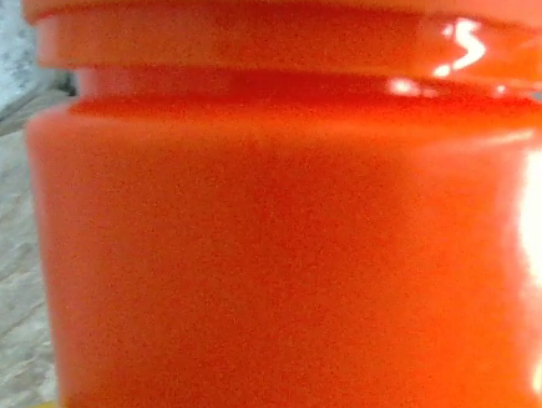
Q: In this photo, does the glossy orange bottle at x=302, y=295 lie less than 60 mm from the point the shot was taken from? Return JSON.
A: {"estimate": true}
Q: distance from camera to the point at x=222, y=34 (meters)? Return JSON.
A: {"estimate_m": 0.045}
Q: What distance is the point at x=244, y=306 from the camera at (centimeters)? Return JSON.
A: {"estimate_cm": 4.6}
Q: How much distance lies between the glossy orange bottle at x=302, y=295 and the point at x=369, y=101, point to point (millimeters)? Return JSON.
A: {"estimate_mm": 19}
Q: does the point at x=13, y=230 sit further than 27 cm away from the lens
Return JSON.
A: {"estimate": true}
